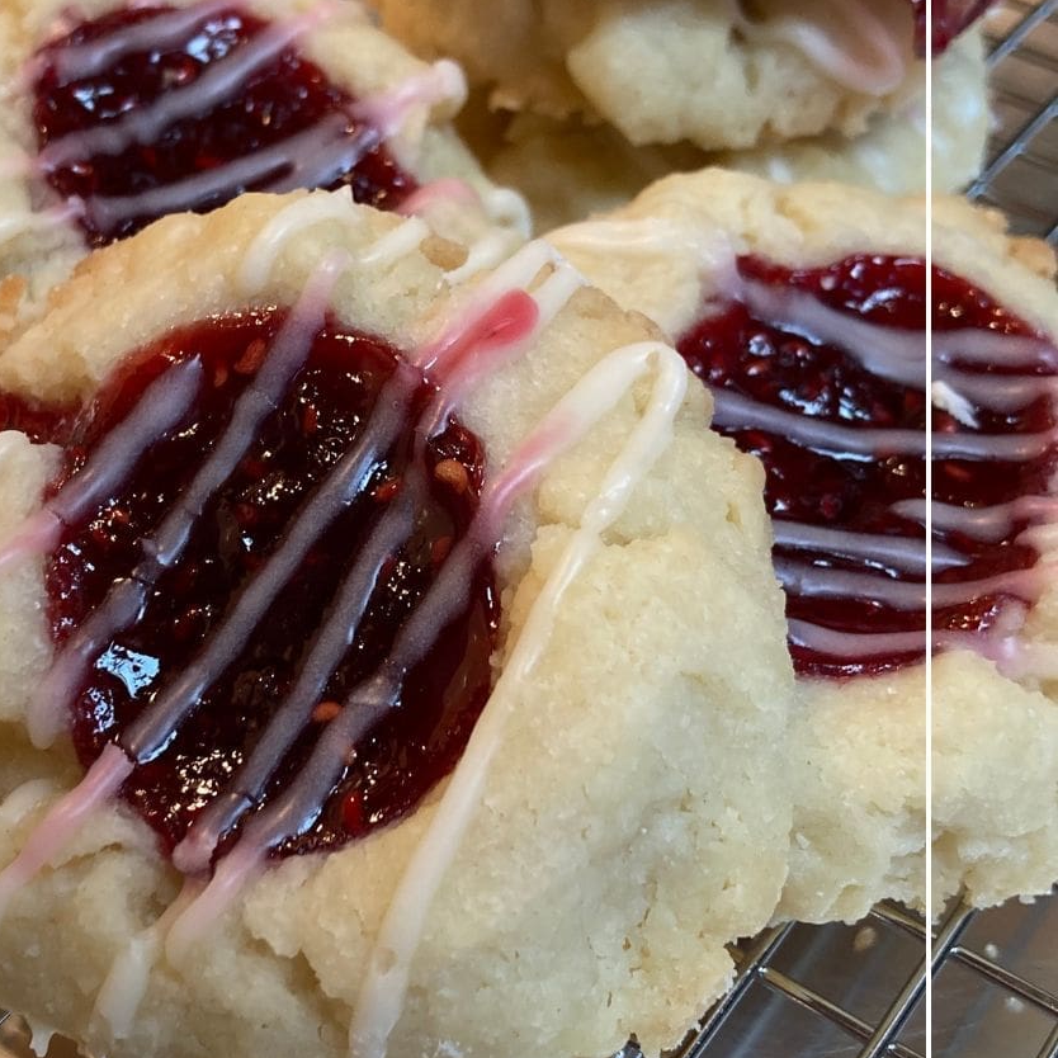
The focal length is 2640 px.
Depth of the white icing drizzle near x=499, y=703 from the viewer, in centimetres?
around 16.6 centimetres
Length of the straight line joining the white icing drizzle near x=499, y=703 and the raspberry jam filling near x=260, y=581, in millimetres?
around 18 millimetres
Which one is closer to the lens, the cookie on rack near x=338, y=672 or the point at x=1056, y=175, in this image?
the cookie on rack near x=338, y=672
